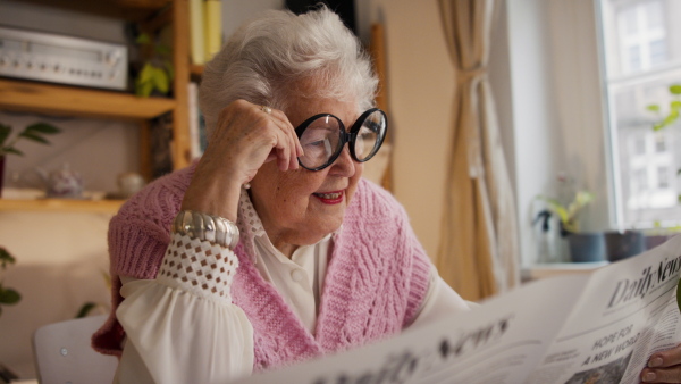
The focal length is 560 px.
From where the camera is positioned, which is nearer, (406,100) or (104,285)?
(104,285)

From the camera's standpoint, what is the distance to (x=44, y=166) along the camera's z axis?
2320mm

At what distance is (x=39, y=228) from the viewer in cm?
231

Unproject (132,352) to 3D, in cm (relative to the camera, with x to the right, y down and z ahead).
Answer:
(-28, 21, 74)

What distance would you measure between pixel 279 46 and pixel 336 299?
0.49m

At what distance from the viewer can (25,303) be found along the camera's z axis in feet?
7.42

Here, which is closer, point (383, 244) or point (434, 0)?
point (383, 244)

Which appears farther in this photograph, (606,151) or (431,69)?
(431,69)

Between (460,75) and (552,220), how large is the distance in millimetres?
800

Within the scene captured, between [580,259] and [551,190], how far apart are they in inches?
14.6

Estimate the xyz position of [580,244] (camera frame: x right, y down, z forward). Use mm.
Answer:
(1027, 226, 2383)

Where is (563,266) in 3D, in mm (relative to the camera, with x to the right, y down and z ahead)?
(947, 316, 2365)

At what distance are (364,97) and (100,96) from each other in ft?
4.67

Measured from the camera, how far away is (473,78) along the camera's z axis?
8.36ft

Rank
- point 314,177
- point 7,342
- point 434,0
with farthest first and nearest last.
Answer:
1. point 434,0
2. point 7,342
3. point 314,177

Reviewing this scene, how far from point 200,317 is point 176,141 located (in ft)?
5.63

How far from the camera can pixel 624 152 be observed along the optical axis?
2434 mm

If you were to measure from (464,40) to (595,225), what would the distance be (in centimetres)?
103

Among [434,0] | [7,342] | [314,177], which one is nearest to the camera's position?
[314,177]

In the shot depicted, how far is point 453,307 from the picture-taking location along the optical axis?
1.16 m

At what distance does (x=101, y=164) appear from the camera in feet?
8.05

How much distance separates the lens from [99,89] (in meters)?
2.16

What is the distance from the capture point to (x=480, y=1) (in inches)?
99.0
